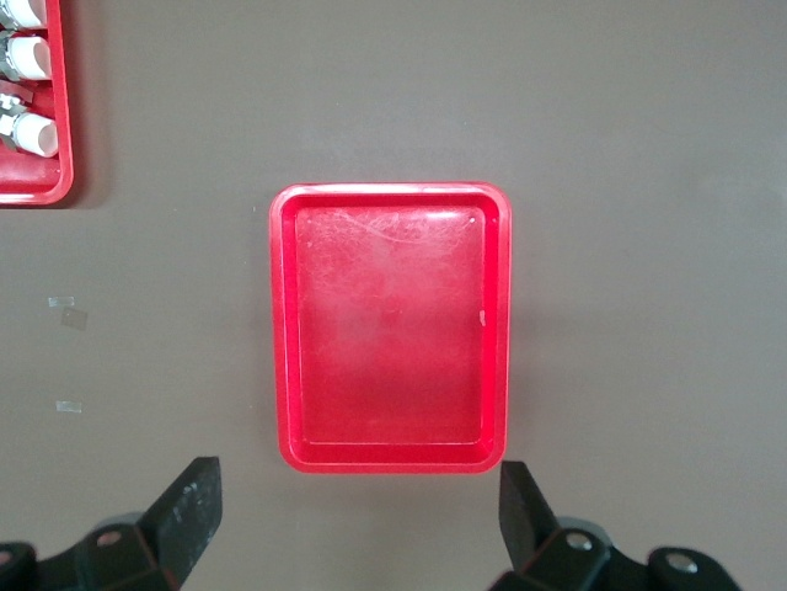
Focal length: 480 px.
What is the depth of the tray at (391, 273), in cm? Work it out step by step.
True size ≈ 32.9 cm
Edges: (389, 184), (389, 472)
Apparent size = 472 - 184 = 288 px
Distance = focal length · true size / apparent size = 480 · 32.9 / 288 = 54.8 cm
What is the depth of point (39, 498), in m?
0.601
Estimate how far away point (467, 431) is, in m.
0.575
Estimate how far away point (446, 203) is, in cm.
53.8
